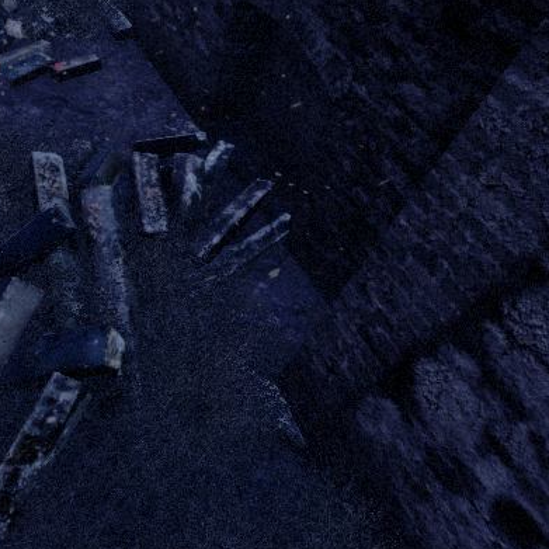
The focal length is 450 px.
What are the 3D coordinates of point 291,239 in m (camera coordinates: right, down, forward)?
(0.14, -0.31, 3.72)

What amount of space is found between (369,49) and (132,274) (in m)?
1.95

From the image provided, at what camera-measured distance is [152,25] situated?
4568 millimetres

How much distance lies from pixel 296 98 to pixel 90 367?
2670 mm

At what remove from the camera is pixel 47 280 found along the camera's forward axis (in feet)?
8.52

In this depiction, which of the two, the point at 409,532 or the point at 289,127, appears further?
the point at 289,127

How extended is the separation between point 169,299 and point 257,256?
0.84m

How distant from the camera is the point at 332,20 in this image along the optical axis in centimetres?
264

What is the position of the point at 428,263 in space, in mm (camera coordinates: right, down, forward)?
(565, -52, 1681)

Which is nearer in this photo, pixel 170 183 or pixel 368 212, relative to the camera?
pixel 368 212

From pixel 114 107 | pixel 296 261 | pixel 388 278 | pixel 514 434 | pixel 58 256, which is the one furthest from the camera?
pixel 114 107

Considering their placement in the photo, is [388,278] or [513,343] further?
[388,278]

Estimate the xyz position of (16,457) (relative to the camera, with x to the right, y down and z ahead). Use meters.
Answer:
(-1.07, 0.74, 1.92)

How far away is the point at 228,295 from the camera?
3141 mm

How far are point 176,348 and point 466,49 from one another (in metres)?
2.23

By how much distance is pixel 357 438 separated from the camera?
2.33 m

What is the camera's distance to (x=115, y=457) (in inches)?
93.6

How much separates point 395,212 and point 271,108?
1861 millimetres

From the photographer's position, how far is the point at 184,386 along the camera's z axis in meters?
2.54

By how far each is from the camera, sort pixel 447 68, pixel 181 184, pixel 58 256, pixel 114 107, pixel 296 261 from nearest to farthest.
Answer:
pixel 447 68 < pixel 58 256 < pixel 181 184 < pixel 296 261 < pixel 114 107

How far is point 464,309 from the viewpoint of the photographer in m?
1.62

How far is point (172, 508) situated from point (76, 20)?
4.94 metres

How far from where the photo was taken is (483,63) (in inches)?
80.3
